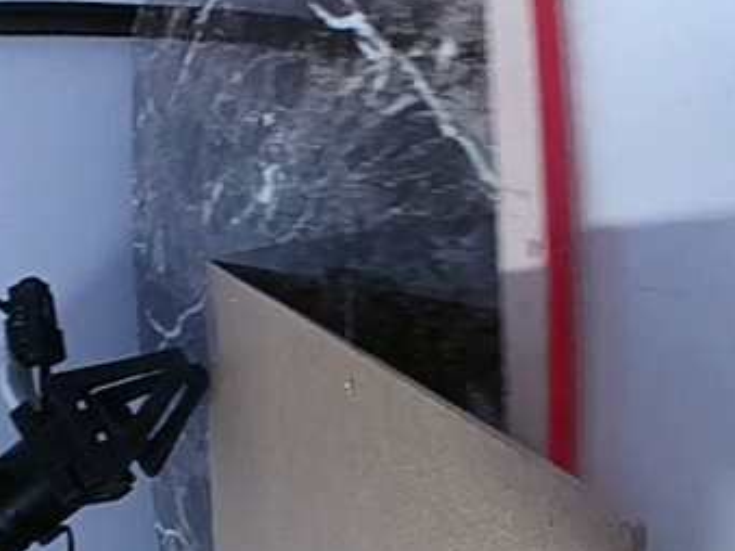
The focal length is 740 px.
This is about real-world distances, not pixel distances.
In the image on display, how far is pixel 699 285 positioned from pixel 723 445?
33 mm

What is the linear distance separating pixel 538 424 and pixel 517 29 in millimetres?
90

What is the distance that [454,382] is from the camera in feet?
0.727

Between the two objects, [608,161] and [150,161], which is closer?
[608,161]

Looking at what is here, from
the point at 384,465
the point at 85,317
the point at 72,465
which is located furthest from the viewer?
the point at 85,317

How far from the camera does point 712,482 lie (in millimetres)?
136

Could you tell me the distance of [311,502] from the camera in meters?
0.252

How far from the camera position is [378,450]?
0.638 ft

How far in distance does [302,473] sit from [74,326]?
553 mm

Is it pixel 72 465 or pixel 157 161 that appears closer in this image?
pixel 72 465

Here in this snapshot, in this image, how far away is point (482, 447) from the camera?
0.142 m

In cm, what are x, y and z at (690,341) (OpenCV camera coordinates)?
(6.7, 1.3, 14.3)

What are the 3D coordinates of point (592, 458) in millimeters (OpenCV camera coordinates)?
(54, 43, 168)

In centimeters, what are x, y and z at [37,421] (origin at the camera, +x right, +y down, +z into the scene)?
(-19.1, 8.0, 39.5)

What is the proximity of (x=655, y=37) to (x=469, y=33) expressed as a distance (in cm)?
7.4

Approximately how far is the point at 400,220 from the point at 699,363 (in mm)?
127

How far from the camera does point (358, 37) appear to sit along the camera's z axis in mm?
273

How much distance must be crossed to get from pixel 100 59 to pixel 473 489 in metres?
0.755

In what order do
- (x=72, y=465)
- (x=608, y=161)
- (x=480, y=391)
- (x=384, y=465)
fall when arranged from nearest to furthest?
1. (x=608, y=161)
2. (x=384, y=465)
3. (x=480, y=391)
4. (x=72, y=465)

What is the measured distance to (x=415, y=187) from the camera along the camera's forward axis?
23.9cm

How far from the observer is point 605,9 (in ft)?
0.526

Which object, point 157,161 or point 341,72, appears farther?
point 157,161

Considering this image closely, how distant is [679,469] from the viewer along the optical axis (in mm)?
144
